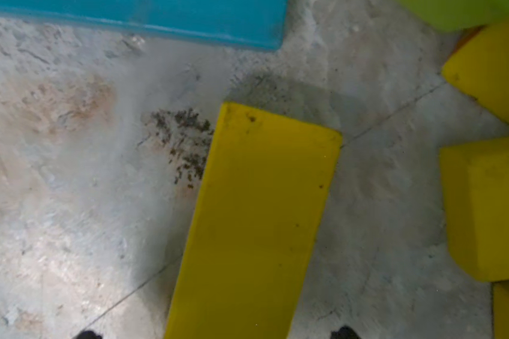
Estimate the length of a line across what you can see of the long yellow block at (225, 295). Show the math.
True size ≈ 2.8 cm
Edges: (177, 282), (292, 314)
Size in the image = √((292 - 177)² + (314 - 282)²) = 119 px
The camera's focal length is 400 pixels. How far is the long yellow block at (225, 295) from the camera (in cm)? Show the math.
Depth = focal length · true size / size in the image = 400 · 2.8 / 119 = 9.4 cm
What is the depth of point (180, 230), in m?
0.11
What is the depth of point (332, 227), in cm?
11.0
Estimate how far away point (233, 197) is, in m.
0.09
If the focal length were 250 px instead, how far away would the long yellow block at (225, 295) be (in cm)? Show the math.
Depth = focal length · true size / size in the image = 250 · 2.8 / 119 = 5.9 cm
